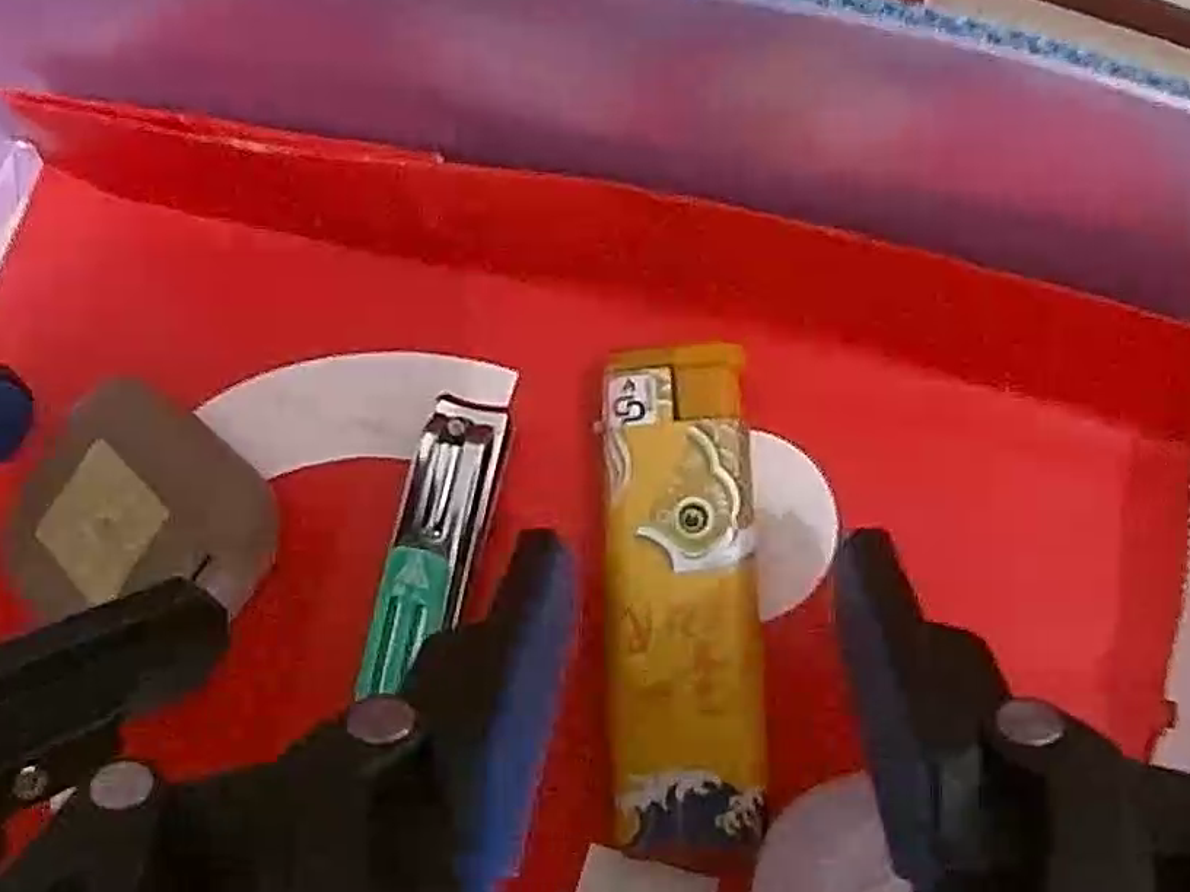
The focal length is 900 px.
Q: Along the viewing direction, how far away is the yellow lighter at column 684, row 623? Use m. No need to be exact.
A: ~0.13 m
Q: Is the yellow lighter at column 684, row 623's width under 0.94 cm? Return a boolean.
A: false
